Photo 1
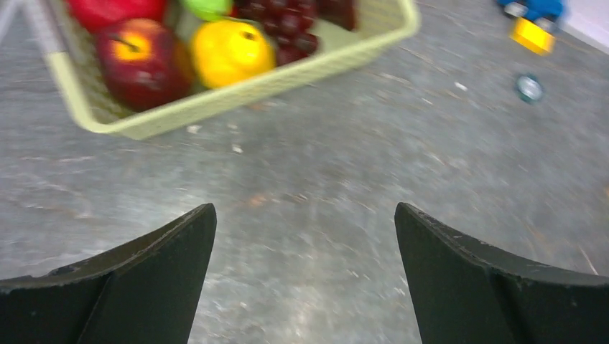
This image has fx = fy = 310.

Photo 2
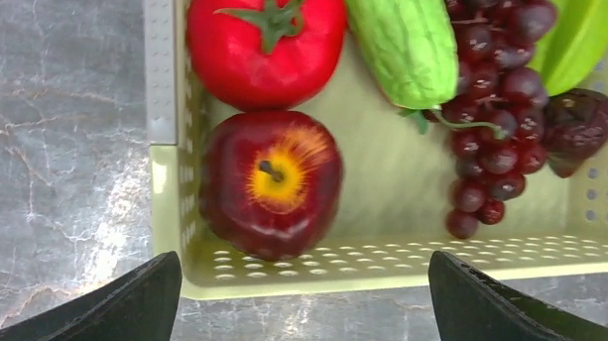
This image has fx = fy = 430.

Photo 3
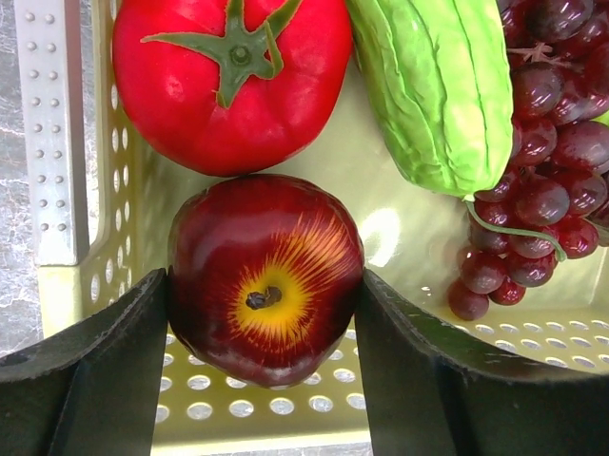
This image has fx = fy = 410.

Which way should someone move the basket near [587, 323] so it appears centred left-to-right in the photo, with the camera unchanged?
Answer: Left
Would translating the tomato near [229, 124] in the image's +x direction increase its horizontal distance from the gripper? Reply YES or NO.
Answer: NO
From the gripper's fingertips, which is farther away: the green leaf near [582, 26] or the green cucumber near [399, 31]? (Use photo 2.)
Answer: The green leaf
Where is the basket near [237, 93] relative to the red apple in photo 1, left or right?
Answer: Right
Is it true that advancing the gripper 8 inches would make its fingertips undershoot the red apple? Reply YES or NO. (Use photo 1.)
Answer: NO
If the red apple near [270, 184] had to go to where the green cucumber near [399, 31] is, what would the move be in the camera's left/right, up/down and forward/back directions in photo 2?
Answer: 2.3 inches to the right; 2.8 inches up; 0.6 inches forward
